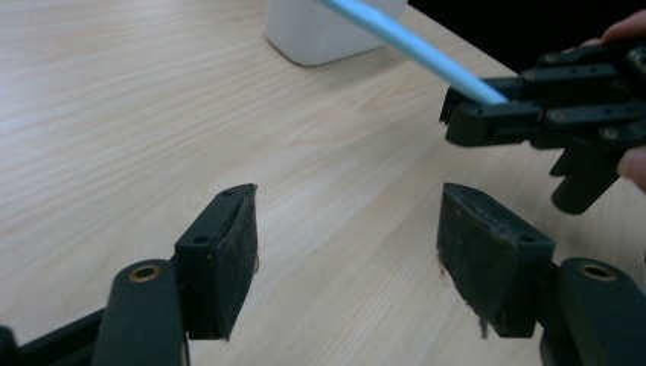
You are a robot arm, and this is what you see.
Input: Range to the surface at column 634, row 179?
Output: roughly 14.9 centimetres
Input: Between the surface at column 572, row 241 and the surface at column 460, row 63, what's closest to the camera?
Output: the surface at column 572, row 241
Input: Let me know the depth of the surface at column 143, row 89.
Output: roughly 23.4 centimetres
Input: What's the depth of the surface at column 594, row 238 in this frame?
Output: roughly 27.3 centimetres
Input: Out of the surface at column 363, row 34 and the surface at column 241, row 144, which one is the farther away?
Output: the surface at column 363, row 34
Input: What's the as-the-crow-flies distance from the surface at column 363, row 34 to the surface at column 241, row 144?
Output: roughly 17.8 centimetres
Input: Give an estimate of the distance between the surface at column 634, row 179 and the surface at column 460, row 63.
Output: roughly 29.4 centimetres
